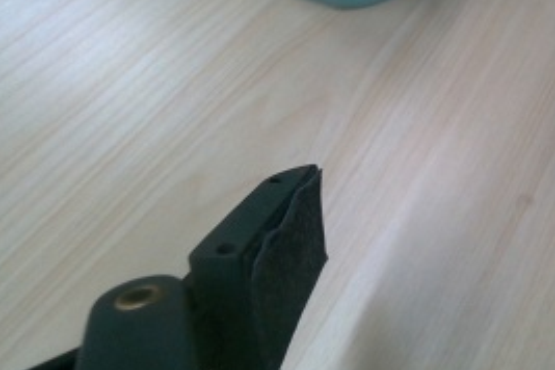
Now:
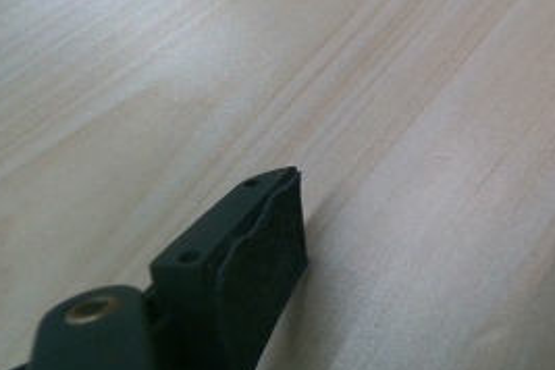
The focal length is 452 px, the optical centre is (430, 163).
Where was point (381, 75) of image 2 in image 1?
hidden
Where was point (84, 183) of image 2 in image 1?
out of view
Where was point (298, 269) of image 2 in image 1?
on the gripper
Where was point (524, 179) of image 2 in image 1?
out of view
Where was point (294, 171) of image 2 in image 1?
on the gripper
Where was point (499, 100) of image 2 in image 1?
[358, 362]
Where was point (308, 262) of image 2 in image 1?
on the gripper
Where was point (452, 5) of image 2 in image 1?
hidden
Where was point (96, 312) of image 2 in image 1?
on the gripper
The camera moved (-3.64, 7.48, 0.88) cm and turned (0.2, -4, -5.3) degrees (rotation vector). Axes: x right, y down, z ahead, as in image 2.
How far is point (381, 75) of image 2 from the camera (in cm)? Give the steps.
In image 1: hidden, so can't triangulate
Estimated depth ≈ 12.9 cm
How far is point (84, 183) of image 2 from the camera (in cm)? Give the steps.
In image 1: out of view, so can't triangulate
Estimated depth ≈ 11.3 cm
